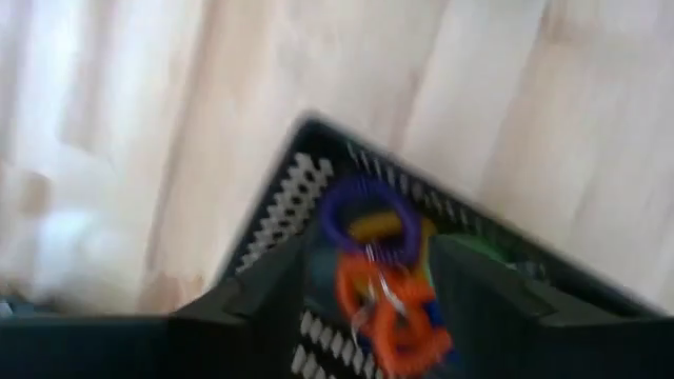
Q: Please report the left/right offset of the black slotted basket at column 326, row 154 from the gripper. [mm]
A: 17 millimeters left
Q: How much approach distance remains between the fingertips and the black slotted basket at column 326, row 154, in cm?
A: About 6.7 centimeters
